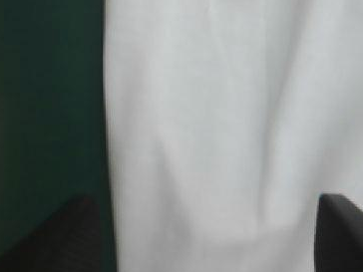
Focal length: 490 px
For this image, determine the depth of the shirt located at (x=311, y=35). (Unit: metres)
0.258
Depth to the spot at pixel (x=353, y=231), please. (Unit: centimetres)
9.6
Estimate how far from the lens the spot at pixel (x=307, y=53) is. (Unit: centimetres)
25.8
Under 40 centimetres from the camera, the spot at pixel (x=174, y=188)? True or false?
True
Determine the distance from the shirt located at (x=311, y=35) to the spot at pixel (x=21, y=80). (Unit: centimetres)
15.1
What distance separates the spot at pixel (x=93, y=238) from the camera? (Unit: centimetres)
11.4
